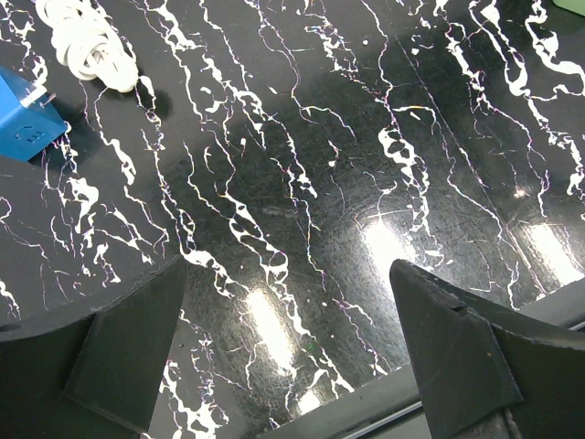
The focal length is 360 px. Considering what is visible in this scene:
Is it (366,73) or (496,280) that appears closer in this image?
(496,280)

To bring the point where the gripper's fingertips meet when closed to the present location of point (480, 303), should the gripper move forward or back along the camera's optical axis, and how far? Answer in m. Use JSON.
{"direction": "back", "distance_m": 0.052}

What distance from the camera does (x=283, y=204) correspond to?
344mm

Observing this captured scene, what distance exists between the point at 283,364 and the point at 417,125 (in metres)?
0.257

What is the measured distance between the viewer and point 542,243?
317 mm

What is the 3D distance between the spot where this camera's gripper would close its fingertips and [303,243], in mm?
190

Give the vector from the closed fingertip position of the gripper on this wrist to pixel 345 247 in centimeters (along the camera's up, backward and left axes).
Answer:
(-0.4, -18.5, -5.0)

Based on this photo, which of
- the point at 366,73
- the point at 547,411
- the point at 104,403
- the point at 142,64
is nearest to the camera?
the point at 547,411

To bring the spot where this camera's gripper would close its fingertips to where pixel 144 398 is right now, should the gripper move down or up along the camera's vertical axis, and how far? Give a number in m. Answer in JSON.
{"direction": "down", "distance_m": 0.035}

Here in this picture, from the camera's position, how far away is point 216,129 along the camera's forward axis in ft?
1.171

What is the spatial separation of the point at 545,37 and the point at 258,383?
1.386ft

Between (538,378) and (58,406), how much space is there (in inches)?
3.56

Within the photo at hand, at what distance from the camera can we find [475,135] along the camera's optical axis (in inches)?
13.03

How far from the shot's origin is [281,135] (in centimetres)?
35.0

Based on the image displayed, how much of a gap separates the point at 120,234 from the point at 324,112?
0.781ft

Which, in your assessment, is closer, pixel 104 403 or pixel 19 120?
pixel 104 403

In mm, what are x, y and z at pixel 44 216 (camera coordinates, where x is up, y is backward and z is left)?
(7, -368, 260)

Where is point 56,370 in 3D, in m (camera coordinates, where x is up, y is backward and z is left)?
(-0.028, -0.067, 0.045)

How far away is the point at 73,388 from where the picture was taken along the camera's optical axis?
0.073m

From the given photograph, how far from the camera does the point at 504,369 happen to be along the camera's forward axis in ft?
0.238

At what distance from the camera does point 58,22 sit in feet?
1.101

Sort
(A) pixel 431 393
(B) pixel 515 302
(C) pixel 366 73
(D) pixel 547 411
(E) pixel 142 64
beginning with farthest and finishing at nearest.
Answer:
(E) pixel 142 64 → (C) pixel 366 73 → (B) pixel 515 302 → (A) pixel 431 393 → (D) pixel 547 411

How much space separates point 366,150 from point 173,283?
0.253 metres

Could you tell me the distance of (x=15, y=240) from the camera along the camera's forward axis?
0.369 m

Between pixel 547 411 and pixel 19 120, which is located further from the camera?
pixel 19 120

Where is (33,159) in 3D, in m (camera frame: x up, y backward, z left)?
(0.067, -0.374, 0.277)

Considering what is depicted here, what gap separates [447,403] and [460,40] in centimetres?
35.1
